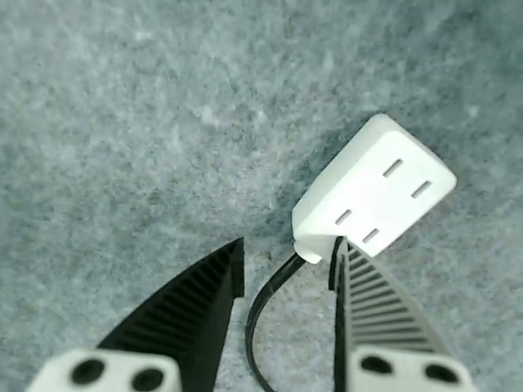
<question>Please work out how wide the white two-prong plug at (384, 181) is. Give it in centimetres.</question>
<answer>Maybe 3.6 centimetres.</answer>
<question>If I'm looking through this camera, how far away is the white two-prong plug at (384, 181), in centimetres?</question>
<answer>That's 12.5 centimetres.</answer>
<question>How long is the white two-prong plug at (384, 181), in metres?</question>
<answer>close to 0.058 metres</answer>
